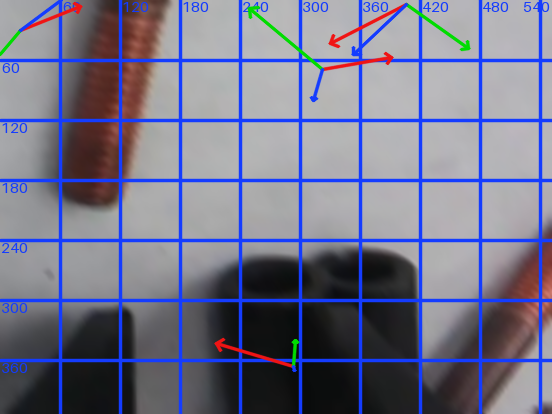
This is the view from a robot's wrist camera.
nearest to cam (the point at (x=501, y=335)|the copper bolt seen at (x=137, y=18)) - The copper bolt seen at (x=137, y=18)
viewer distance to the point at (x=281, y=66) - 131 mm
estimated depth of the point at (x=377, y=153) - 147 mm
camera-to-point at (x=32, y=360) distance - 120 mm
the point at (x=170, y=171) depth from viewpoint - 125 mm
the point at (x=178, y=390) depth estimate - 136 mm
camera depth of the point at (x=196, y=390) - 138 mm
